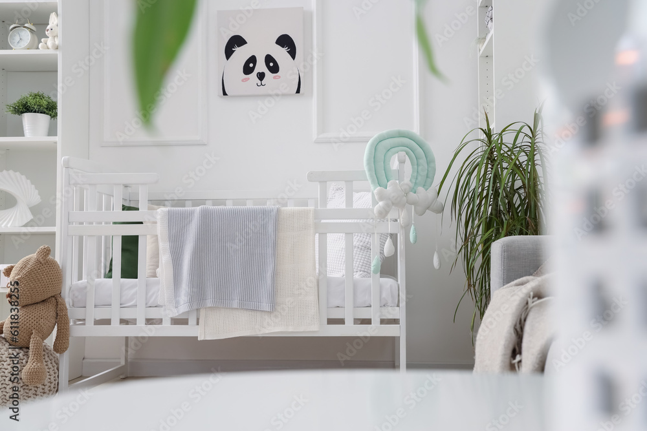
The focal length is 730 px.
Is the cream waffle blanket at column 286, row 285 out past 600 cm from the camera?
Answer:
no
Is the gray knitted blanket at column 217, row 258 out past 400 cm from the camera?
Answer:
no
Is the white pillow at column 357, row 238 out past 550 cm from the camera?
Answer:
no
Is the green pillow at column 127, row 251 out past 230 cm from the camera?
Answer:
yes
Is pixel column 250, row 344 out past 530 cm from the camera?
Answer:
no
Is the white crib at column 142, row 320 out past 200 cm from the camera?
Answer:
yes
